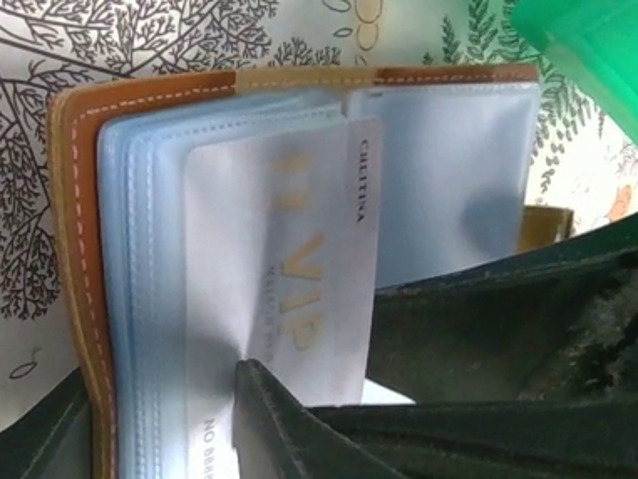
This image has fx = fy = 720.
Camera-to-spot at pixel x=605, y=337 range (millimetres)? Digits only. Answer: 166
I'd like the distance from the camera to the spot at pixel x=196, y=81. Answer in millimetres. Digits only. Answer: 129
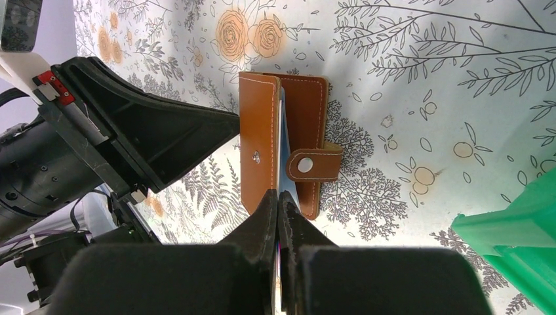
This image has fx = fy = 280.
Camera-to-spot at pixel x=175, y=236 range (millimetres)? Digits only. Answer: 394
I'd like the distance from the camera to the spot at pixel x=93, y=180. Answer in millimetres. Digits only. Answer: 195
